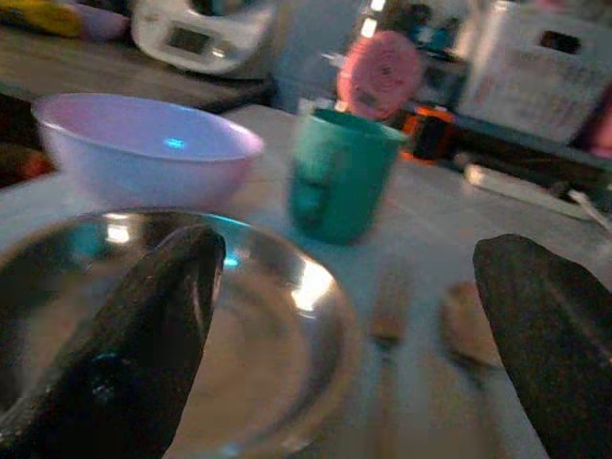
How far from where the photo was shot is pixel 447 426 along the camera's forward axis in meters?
0.17

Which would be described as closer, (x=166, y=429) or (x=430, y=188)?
(x=166, y=429)

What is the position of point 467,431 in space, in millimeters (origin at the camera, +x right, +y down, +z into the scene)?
(74, 96, 176)

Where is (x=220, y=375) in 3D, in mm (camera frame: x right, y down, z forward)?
(-38, 68, 172)

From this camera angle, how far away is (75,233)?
0.19 meters

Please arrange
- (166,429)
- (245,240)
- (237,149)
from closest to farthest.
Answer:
(166,429) → (245,240) → (237,149)

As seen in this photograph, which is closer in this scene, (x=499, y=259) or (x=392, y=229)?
(x=499, y=259)

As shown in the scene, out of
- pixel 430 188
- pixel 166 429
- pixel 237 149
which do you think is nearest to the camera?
pixel 166 429

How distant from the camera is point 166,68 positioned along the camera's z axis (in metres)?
0.82

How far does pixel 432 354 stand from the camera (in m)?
0.22

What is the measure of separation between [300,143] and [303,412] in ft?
0.64

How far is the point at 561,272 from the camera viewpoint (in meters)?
0.07

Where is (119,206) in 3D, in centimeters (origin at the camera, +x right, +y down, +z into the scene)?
(-12.0, -1.0, 24.8)

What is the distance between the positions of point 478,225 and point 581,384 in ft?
1.36

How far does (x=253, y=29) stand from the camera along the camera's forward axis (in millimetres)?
825

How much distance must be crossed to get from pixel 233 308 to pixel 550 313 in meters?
0.16

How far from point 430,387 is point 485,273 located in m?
0.13

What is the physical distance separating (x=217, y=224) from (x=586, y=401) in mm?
204

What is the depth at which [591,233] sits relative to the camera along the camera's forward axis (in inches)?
20.94

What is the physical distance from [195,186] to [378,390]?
6.05 inches

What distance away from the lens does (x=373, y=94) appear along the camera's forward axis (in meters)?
0.69

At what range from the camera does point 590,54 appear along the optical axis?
2.200ft

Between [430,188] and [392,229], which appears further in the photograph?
[430,188]
